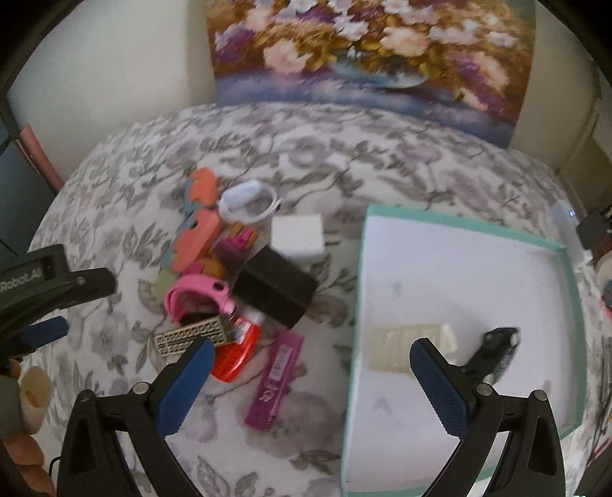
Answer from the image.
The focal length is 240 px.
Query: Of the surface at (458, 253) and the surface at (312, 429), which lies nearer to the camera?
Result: surface at (312, 429)
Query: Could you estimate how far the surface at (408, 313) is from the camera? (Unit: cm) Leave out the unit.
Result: 17.7
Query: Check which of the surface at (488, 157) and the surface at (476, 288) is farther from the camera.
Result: surface at (488, 157)
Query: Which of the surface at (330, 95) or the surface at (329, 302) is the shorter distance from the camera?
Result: surface at (329, 302)
